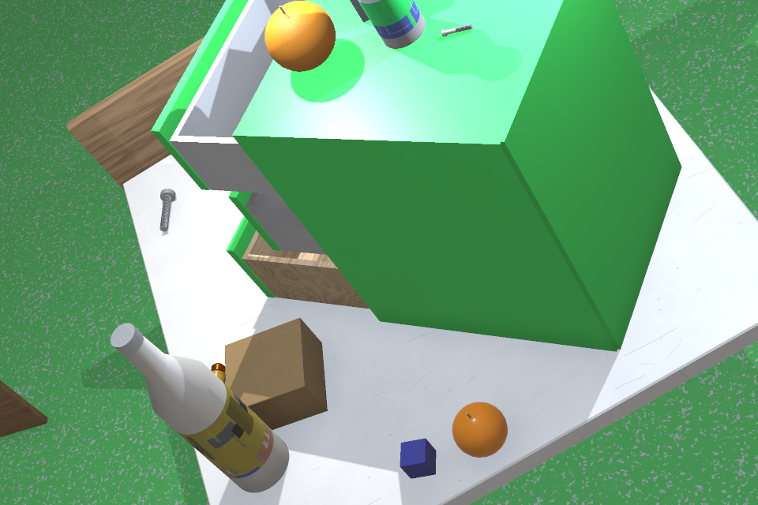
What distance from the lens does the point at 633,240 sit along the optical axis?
144.1 centimetres

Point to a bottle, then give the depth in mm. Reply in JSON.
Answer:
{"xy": [206, 413], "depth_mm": 1416}

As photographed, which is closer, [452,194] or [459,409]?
[452,194]

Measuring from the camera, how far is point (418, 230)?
137.1cm

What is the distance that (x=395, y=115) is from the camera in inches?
49.53

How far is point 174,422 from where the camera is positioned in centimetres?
141.4

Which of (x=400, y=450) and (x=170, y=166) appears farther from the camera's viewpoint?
(x=170, y=166)

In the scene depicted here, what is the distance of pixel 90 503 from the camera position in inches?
102.10

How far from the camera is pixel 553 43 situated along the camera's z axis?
1.240m

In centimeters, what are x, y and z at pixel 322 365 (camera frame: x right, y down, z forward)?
(-7.1, 14.2, 160.3)

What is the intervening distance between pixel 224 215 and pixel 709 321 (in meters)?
0.751

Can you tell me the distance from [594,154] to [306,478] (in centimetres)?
51.6

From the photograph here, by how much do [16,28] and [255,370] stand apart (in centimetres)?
258.2

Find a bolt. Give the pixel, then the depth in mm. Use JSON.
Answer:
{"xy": [455, 30], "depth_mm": 1285}

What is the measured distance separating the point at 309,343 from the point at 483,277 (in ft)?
0.935

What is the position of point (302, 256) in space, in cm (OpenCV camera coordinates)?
(-10.2, 0.5, 172.5)

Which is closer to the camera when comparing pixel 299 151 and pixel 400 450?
pixel 299 151

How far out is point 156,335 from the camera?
2797 millimetres

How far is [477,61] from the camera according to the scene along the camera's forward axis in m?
1.253
